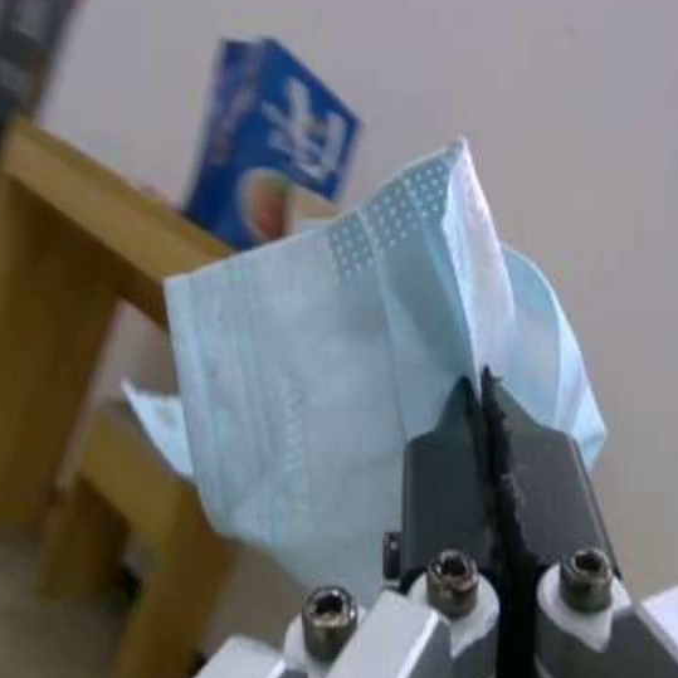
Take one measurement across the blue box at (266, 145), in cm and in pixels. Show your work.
True span ≈ 27.4 cm
Edges: (205, 132), (349, 164)
Span in the image = √((349 − 205)² + (164 − 132)²) = 148 px
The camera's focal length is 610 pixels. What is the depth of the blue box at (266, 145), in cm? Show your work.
Distance = focal length × true span / span in the image = 610 × 27.4 / 148 = 112.9 cm
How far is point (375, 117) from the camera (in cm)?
139.0
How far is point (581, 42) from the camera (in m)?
1.182
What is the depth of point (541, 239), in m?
1.200
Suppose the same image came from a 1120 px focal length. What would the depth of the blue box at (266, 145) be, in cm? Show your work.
Distance = focal length × true span / span in the image = 1120 × 27.4 / 148 = 207.4 cm
